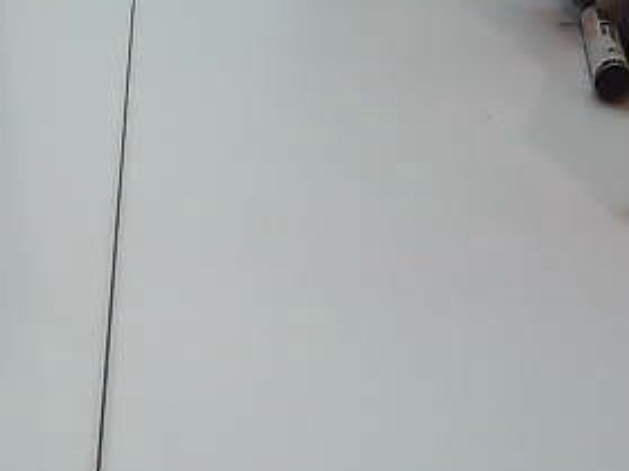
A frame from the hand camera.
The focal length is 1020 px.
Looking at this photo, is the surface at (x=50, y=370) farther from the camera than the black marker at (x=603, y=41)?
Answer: Nope
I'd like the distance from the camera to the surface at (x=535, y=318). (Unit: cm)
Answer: 33.8
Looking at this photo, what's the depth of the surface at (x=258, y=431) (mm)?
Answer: 275
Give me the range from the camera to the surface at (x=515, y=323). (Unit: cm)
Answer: 33.5
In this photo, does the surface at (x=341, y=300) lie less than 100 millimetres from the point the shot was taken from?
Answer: Nope
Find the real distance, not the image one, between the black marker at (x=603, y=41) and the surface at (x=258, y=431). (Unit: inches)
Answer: 11.9
